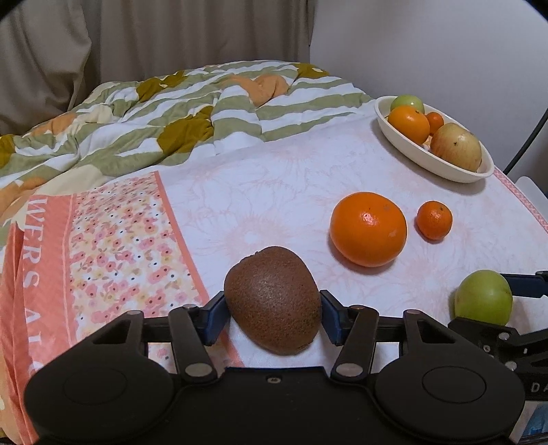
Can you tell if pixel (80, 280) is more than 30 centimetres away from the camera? no
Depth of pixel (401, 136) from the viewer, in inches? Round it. Somewhere near 10 inches.
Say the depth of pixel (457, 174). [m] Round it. Roughly 0.24 metres from the viewpoint.
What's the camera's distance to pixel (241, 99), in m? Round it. Around 0.65 metres.
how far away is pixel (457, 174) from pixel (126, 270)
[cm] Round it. I'd say 35 centimetres.
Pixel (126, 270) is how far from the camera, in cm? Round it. The camera is 17 centimetres from pixel (126, 270).
